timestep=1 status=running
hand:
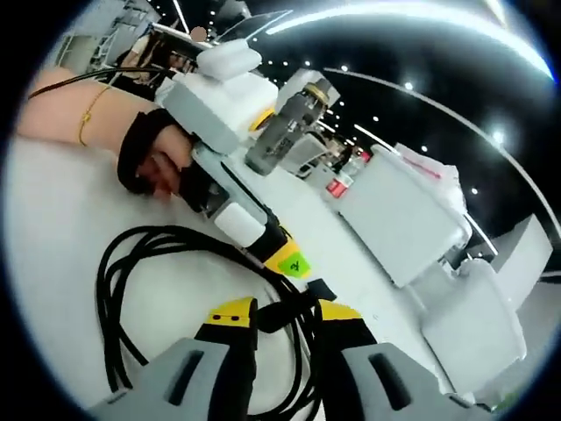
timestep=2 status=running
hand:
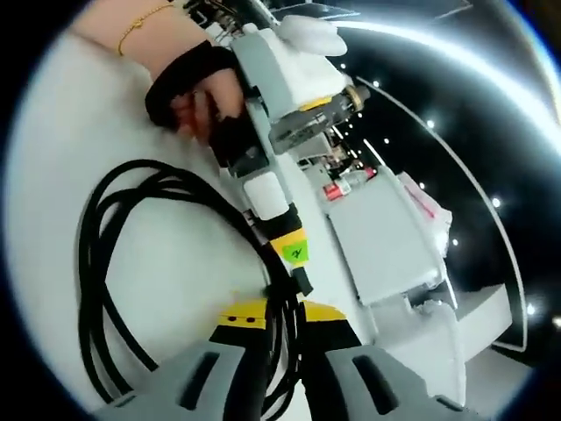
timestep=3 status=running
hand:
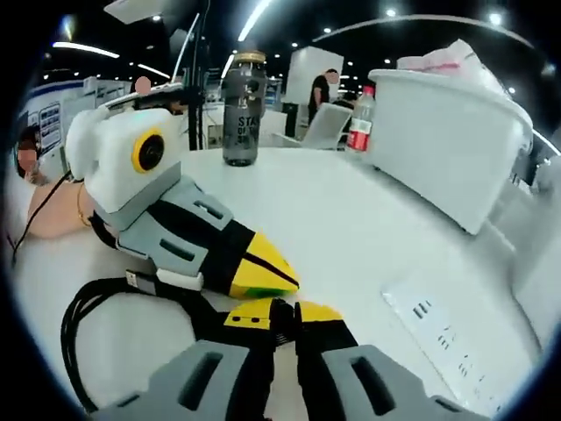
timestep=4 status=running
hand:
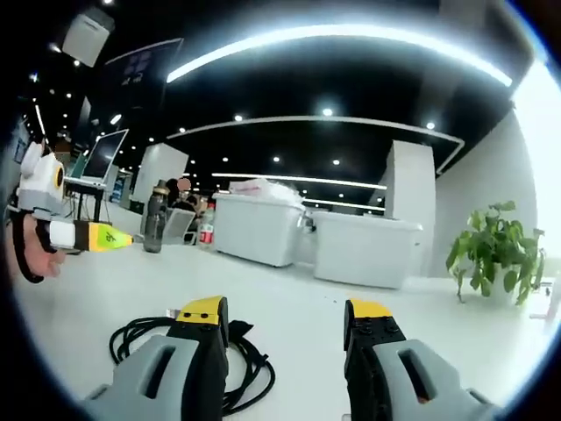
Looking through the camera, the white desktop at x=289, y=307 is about 34 cm away.
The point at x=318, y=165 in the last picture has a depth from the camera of 480 cm.
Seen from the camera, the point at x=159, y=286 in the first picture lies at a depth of 9 cm.
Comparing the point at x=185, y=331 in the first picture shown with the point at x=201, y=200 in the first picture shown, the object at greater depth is the point at x=201, y=200 in the first picture shown.
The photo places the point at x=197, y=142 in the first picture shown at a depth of 11 cm.
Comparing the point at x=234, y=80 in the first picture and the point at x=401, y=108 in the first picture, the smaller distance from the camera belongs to the point at x=234, y=80 in the first picture.
